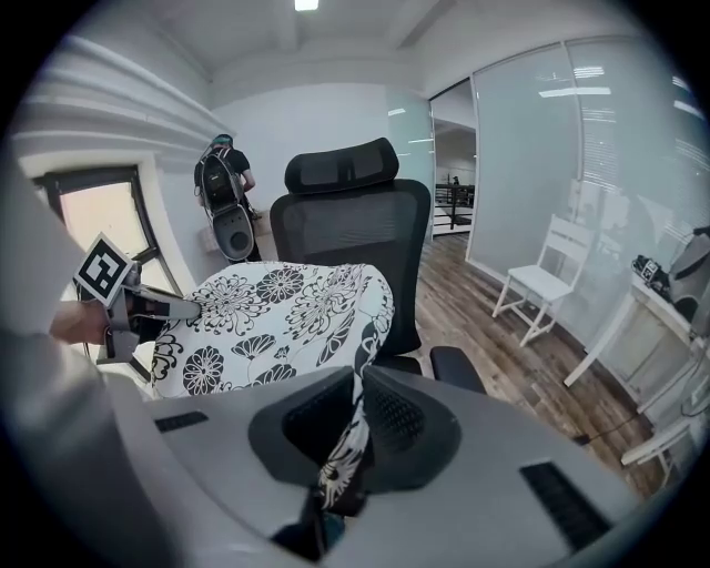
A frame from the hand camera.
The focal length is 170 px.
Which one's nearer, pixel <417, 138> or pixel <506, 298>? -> pixel <506, 298>
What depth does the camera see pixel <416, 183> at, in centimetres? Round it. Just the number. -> 42
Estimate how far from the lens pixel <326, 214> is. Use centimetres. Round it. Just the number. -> 48
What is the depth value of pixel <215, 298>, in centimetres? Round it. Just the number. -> 23
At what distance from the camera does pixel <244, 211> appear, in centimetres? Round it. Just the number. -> 110
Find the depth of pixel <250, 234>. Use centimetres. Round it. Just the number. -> 120
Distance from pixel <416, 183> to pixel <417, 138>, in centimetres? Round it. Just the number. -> 219
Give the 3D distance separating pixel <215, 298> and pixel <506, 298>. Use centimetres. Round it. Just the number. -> 188
